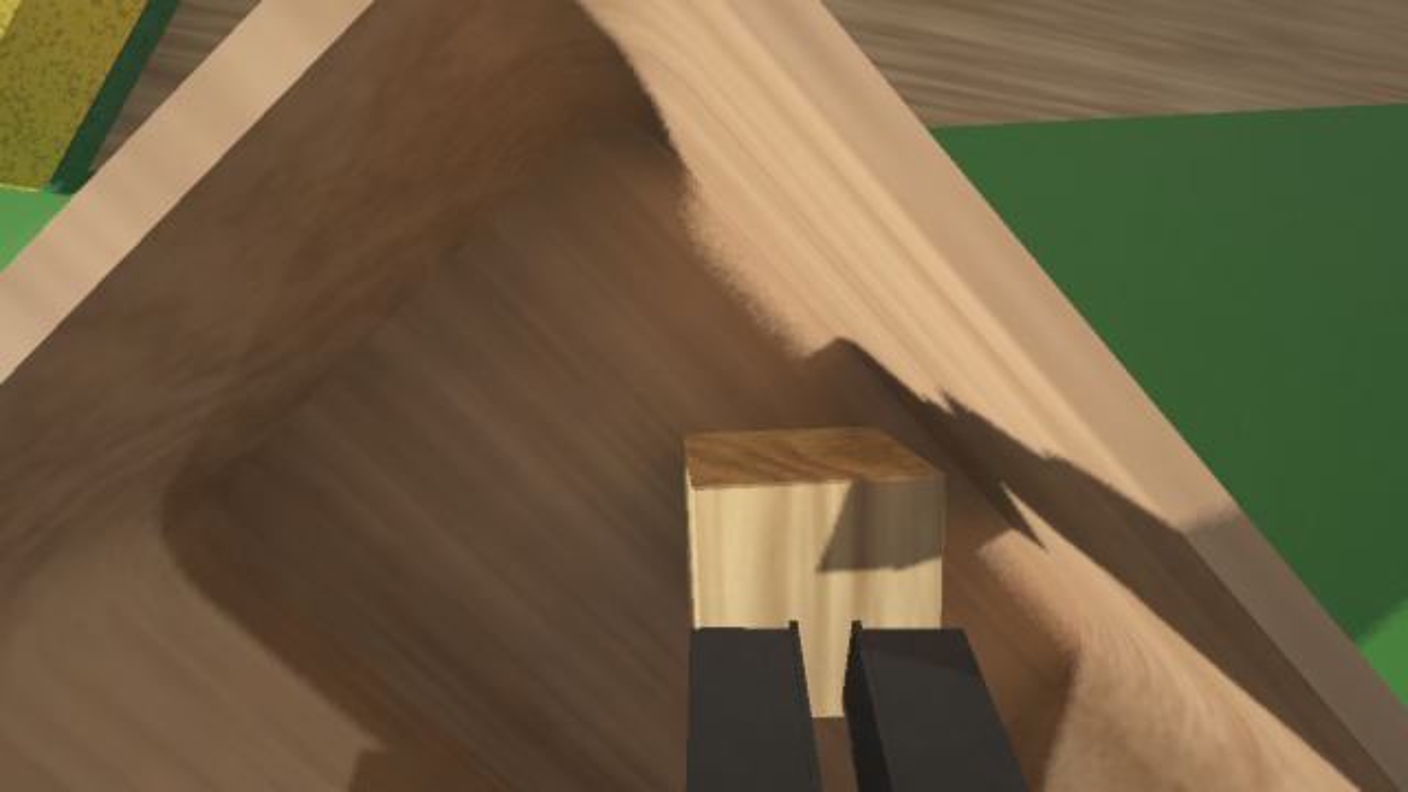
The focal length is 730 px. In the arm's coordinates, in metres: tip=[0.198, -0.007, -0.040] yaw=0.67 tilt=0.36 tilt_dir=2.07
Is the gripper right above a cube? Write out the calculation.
Cube: pixel (812, 540)
Going straight down, the gripper lands at: (793, 598)
Error right in the picture ≈ 0.002 m
Error up in the picture ≈ 0.010 m
Picture right, in the arm's axes = (cos(yaw), sin(yaw)) = (cos(0.67), sin(0.67)) = (0.784, 0.621)
Picture up, in the arm's axes = (-sin(yaw), cos(yaw)) = (-0.621, 0.784)
Move = error right · picture right + error up · picture up = 0.002 · (0.784, 0.621) + 0.010 · (-0.621, 0.784) = (-0.005, 0.009) m
Target = tip + move = (0.198, -0.007) + (-0.005, 0.009) = (0.193, 0.002) m
Length of the move = √((-0.005)² + 0.009²) = 0.010 m
Lined up (within 0.02 m)? 0.010 < 0.02, so yes
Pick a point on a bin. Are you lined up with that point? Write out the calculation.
Bin: pixel (493, 390)
Going straight down, the gripper lands at: (793, 598)
Error right in the picture ≈ -0.055 m
Error up in the picture ≈ 0.028 m
Picture right, in the arm's axes = (cos(yaw), sin(yaw)) = (cos(0.67), sin(0.67)) = (0.784, 0.621)
Picture up, in the arm's axes = (-sin(yaw), cos(yaw)) = (-0.621, 0.784)
Move = error right · picture right + error up · picture up = -0.055 · (0.784, 0.621) + 0.028 · (-0.621, 0.784) = (-0.061, -0.012) m
Target = tip + move = (0.198, -0.007) + (-0.061, -0.012) = (0.137, -0.019) m
Length of the move = √((-0.061)² + (-0.012)²) = 0.062 m
Lined up (within 0.02 m)? 0.062 ≥ 0.02, so no
